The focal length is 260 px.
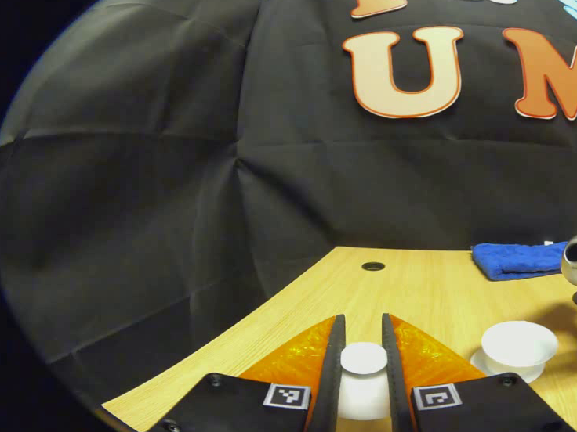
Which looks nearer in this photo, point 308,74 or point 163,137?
point 163,137

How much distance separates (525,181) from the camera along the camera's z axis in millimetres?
396

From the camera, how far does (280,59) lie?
0.610 m

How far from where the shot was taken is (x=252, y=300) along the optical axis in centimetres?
76.0

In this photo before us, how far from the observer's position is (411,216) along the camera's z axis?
1.949ft

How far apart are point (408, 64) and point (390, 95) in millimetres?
113

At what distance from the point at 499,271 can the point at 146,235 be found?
2.341 ft

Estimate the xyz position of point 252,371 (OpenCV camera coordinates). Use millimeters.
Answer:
(-21, 73, 87)

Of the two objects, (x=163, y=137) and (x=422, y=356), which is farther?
(x=163, y=137)

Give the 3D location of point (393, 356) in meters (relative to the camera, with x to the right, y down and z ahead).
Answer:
(0.041, 0.071, 0.087)

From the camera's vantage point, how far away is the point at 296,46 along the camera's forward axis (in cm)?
58.3

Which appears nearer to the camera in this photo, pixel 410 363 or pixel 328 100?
pixel 410 363

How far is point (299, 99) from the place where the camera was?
24.71 inches

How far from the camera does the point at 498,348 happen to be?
0.140 m

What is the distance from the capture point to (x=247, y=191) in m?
0.735

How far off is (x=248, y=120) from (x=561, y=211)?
36.48 inches

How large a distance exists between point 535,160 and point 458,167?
214 millimetres
